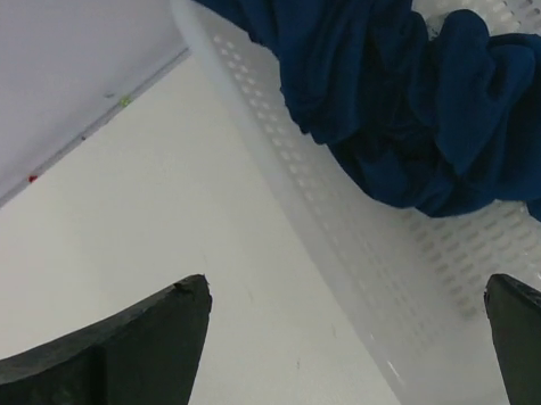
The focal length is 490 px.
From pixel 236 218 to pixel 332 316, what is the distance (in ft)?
0.39

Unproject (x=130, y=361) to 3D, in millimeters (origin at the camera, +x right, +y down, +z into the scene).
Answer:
(-27, 31, 101)

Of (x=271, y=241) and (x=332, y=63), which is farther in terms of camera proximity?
(x=271, y=241)

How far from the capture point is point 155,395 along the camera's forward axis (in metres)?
0.11

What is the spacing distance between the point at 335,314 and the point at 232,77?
198 mm

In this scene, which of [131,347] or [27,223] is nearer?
[131,347]

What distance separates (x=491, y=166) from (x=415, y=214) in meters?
0.09

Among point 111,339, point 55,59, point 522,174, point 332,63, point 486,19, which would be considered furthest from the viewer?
point 55,59

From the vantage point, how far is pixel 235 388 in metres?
0.42

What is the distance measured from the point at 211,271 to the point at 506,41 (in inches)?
11.60

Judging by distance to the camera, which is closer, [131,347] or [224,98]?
[131,347]

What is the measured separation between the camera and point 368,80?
331 mm

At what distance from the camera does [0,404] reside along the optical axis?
2.61 inches

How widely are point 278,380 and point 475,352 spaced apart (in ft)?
0.55

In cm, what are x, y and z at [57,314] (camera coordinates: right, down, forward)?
(-19.8, 10.7, 49.7)

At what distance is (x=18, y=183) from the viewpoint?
0.53m

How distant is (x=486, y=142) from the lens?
0.935 feet

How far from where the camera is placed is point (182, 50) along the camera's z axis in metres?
0.47

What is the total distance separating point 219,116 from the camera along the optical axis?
0.45m

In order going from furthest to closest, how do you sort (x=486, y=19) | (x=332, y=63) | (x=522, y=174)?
1. (x=486, y=19)
2. (x=332, y=63)
3. (x=522, y=174)

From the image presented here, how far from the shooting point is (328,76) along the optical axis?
0.32 meters

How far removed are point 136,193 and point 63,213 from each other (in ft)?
0.27

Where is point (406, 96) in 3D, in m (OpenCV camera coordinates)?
(0.091, -0.071, 0.321)
